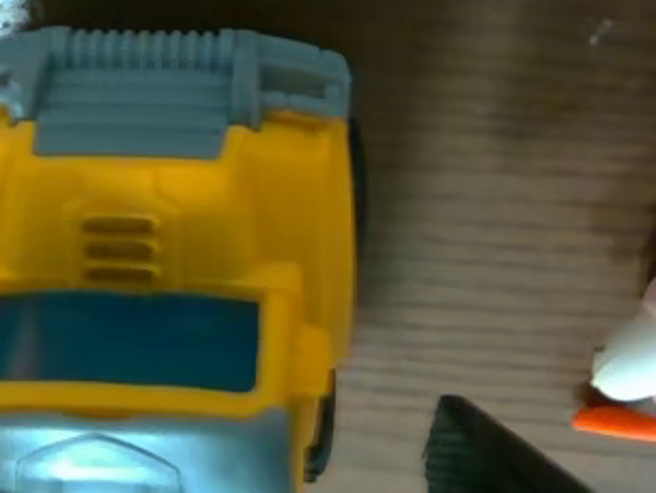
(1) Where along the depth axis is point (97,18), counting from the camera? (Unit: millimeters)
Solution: 105 millimeters.
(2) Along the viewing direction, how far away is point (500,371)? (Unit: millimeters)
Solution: 164 millimeters.
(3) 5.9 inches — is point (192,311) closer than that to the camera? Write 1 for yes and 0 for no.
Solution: 1
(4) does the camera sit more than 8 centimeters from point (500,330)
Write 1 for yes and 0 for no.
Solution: 1
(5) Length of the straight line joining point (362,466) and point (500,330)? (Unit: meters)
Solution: 0.052 meters.
